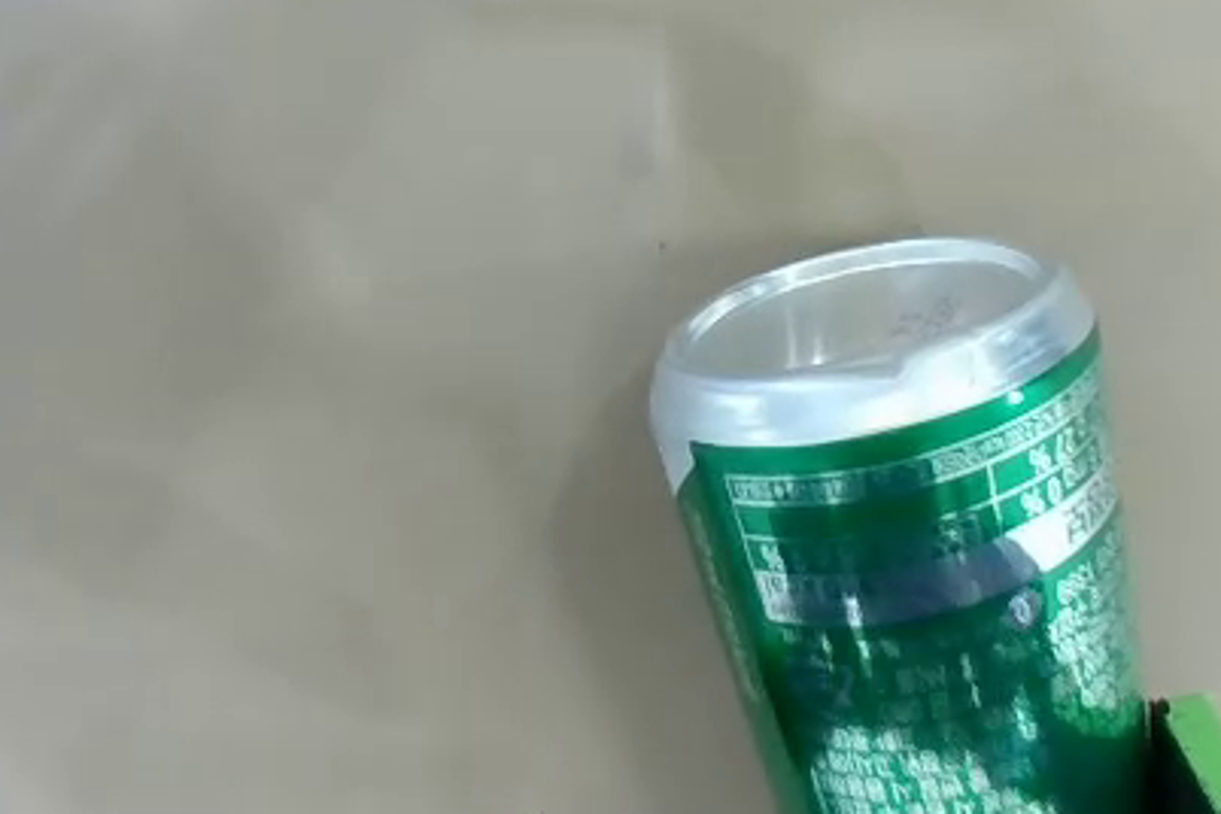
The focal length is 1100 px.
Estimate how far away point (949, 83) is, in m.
0.14
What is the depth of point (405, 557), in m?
0.16
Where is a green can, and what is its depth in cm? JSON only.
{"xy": [879, 414], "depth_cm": 10.6}
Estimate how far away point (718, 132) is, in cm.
14.2
